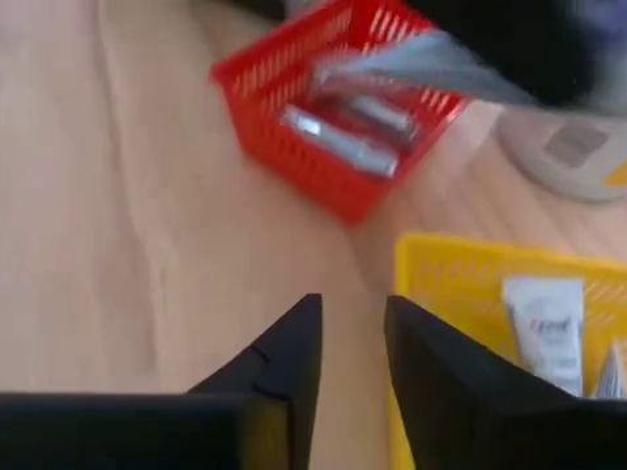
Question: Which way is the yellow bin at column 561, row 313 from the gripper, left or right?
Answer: Right

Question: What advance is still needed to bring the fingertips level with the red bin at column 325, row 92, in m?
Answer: 0.203 m

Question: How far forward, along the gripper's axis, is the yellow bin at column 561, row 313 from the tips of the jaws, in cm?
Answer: 7.0 cm

